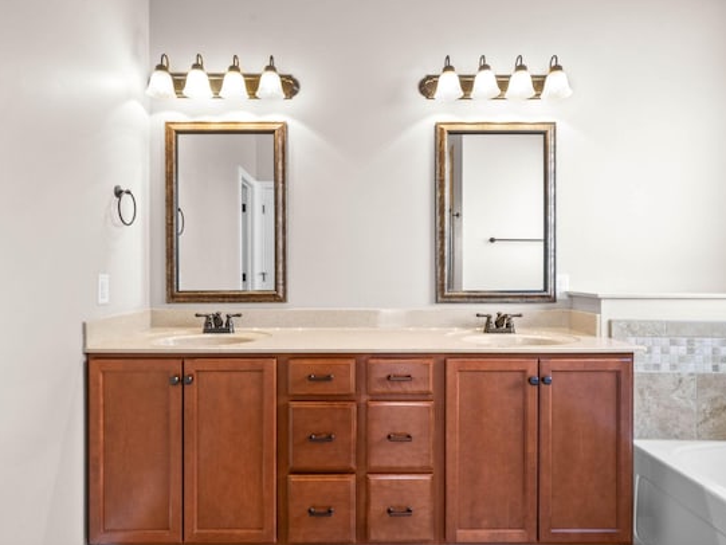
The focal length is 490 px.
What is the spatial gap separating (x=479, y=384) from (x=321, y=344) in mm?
638

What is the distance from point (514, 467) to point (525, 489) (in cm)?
9

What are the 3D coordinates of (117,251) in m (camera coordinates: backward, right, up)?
(-2.09, -1.06, 0.09)

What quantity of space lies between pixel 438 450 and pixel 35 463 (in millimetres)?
1394

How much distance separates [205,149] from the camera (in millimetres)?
2413

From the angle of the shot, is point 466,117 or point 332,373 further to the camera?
point 466,117

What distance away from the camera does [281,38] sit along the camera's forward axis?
2405 mm

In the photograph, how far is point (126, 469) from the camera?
186 cm

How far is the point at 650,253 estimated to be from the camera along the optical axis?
7.96 ft

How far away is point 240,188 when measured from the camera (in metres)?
2.40

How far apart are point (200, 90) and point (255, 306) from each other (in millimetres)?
1067

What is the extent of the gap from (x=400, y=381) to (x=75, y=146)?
59.0 inches

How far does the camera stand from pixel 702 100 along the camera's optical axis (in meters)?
2.43

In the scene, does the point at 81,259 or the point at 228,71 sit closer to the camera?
the point at 81,259

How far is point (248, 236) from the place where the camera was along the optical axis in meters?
2.39

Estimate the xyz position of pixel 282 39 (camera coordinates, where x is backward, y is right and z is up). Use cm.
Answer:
(-241, -40, 116)

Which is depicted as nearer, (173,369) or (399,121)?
(173,369)

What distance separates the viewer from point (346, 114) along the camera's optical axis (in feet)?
7.91

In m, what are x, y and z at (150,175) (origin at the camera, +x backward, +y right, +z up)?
(-2.40, -1.06, 0.48)

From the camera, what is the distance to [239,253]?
240 cm

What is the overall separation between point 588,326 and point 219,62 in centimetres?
218
